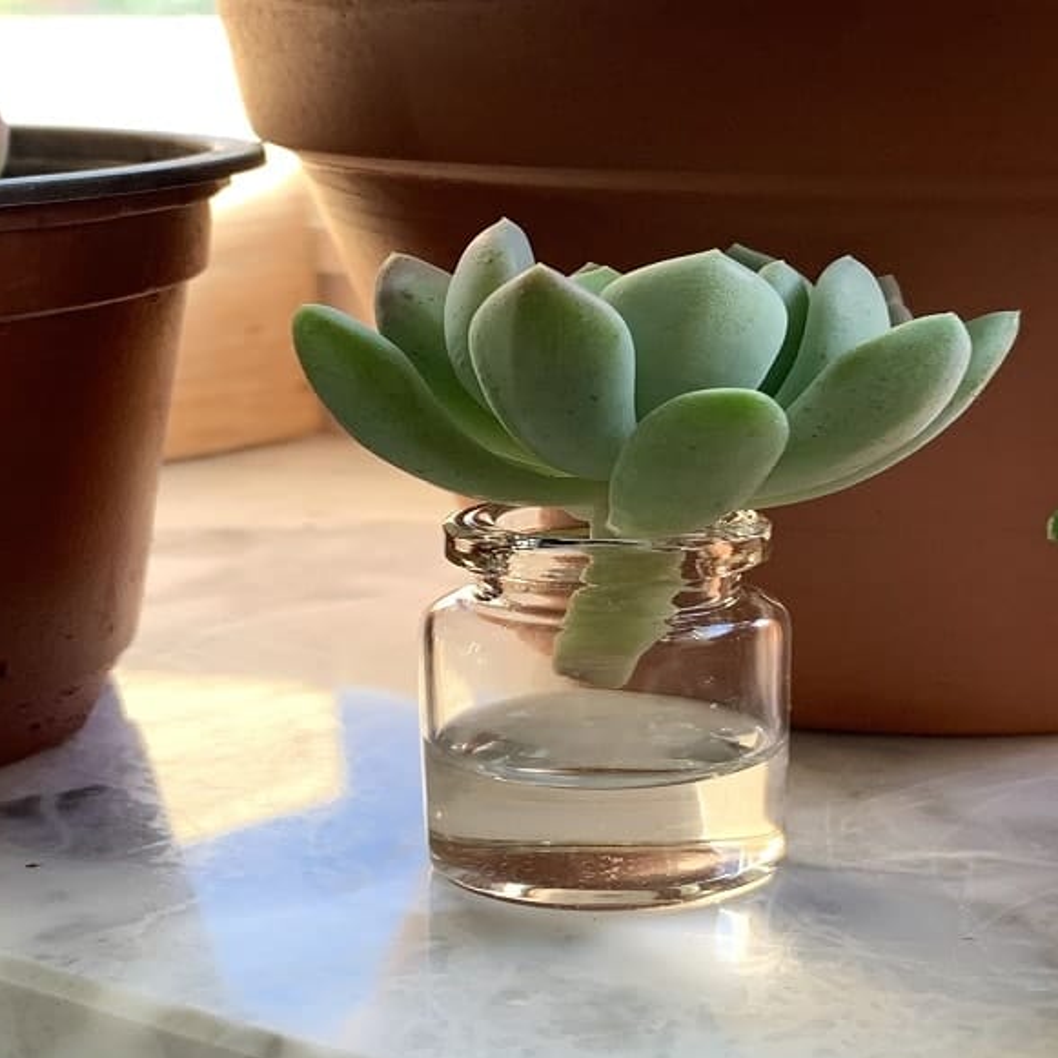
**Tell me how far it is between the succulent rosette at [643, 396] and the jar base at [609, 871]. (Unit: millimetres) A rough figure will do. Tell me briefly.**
It comes to 54 mm.

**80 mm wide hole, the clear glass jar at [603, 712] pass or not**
yes

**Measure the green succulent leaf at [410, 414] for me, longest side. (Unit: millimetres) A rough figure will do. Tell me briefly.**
That's around 35 mm.

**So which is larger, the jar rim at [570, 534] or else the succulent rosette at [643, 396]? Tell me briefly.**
The succulent rosette is larger.

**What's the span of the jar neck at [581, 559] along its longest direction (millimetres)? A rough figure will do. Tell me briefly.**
Estimated 34 mm.

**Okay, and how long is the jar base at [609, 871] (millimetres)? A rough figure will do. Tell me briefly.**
close to 36 mm

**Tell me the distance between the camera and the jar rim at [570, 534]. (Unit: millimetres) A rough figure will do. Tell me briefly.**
288 mm or so.

